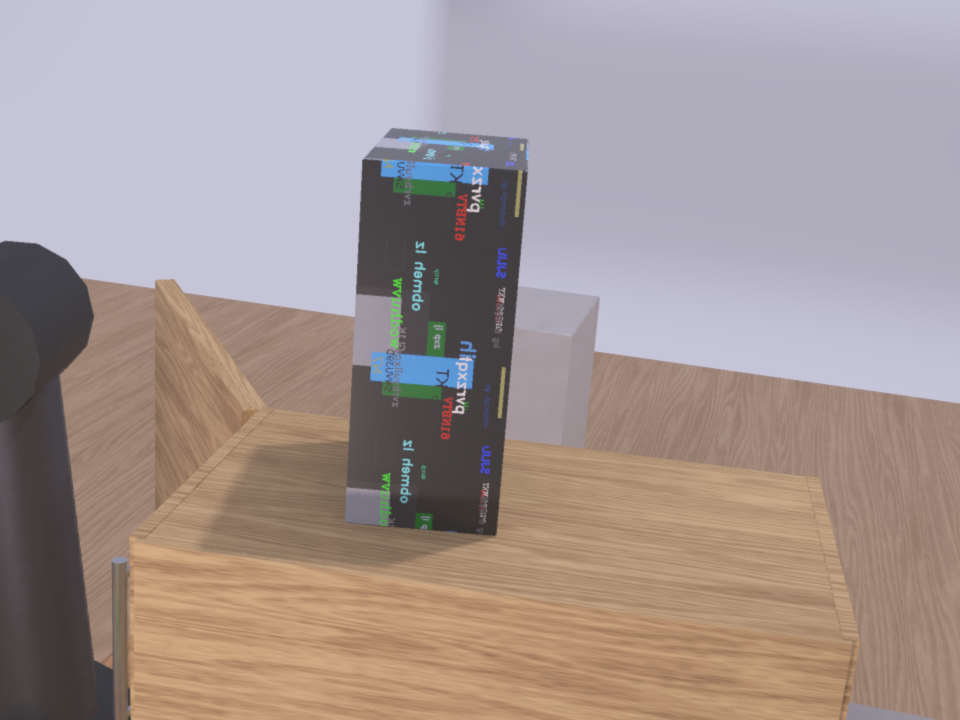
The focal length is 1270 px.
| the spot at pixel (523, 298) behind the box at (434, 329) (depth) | 3.15 m. |
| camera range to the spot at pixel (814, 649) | 0.47 m. |
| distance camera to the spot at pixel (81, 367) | 4.32 m. |
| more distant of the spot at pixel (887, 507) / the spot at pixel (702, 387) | The spot at pixel (702, 387). |
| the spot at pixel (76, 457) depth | 3.57 m. |
